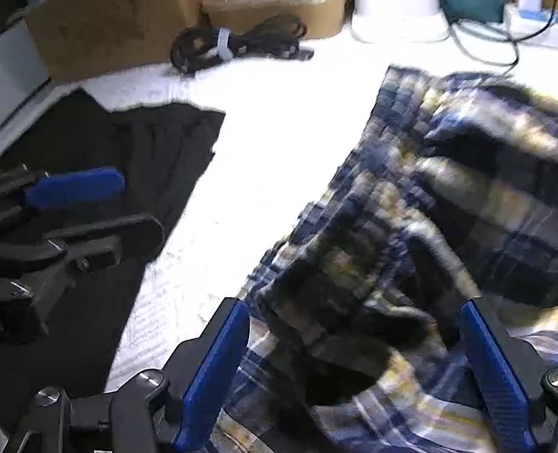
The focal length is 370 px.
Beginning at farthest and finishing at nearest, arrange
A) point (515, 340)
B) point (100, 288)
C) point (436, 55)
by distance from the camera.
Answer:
1. point (436, 55)
2. point (100, 288)
3. point (515, 340)

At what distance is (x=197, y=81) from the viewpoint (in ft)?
1.138

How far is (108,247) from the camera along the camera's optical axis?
0.138 meters

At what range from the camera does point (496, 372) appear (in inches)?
2.94

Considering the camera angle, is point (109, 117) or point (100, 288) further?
point (109, 117)

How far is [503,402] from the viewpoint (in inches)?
2.68

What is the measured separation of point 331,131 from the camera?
0.255m

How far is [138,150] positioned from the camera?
0.255 meters

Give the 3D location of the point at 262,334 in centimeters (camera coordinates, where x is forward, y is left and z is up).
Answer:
(15.5, 0.8, -4.6)

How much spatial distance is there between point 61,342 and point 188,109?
0.197 meters

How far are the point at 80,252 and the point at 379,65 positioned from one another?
11.10 inches

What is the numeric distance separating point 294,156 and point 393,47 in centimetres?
17.4

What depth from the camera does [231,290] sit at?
0.196 m

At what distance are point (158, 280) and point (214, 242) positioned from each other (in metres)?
0.041

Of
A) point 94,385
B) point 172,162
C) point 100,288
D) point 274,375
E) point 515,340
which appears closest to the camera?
point 515,340

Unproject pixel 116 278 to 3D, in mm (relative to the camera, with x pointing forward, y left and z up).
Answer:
(207, 99, -31)

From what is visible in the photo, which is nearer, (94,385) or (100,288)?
(94,385)

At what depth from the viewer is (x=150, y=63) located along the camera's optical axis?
0.402 metres

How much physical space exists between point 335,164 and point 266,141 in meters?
0.060

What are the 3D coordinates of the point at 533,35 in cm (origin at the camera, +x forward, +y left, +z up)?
(27.2, -24.8, 19.6)

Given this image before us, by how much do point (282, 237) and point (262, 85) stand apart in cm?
17.0

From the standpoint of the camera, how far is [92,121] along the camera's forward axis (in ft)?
1.006

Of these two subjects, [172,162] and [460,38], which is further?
[460,38]
